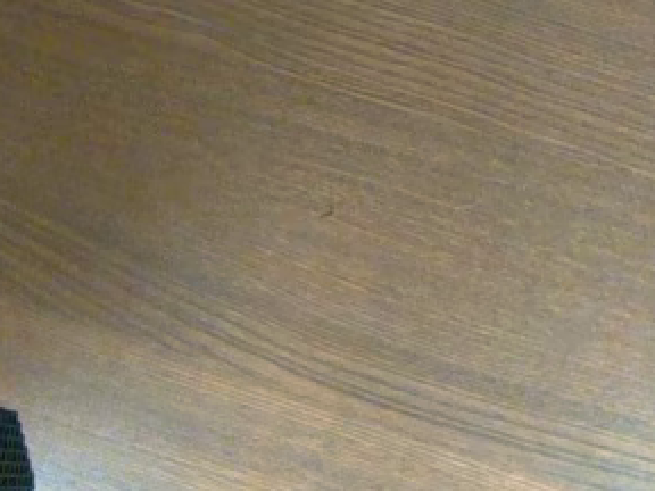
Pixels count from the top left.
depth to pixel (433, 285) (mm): 414
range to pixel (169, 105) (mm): 431
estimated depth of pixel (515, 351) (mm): 410
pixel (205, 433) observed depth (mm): 432
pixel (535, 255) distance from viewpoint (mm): 407
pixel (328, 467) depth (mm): 424
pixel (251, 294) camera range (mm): 427
